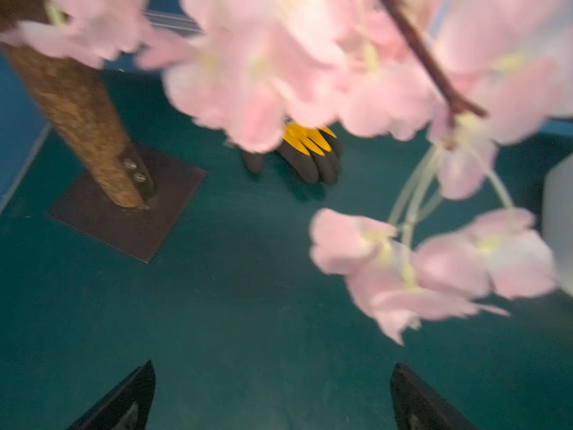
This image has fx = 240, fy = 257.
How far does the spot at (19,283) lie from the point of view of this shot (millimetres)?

234mm.

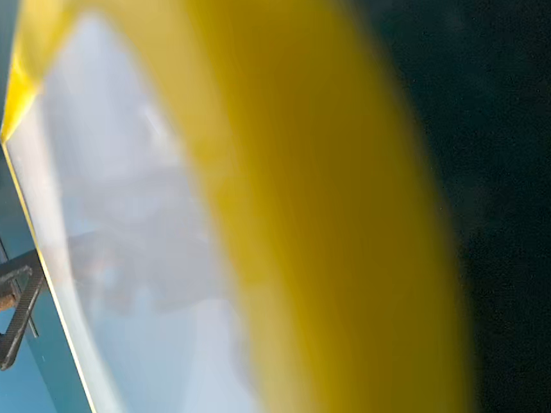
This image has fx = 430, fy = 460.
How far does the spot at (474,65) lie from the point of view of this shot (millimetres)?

60mm.

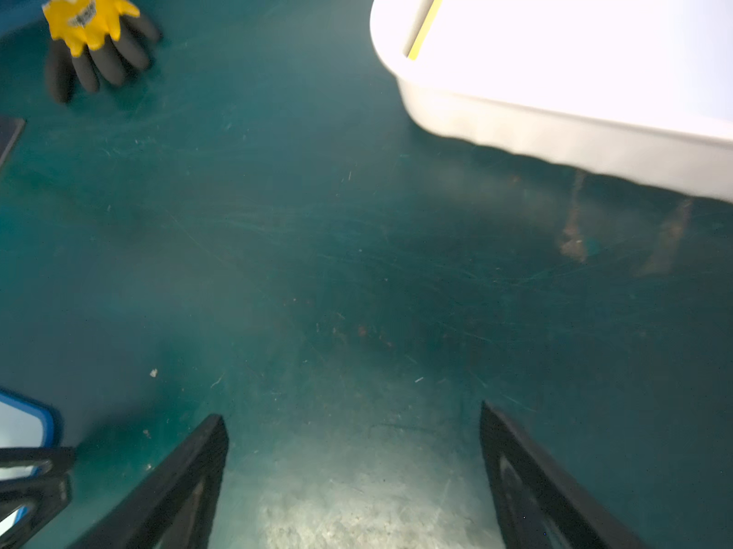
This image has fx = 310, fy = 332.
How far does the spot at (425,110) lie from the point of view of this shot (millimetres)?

204mm.

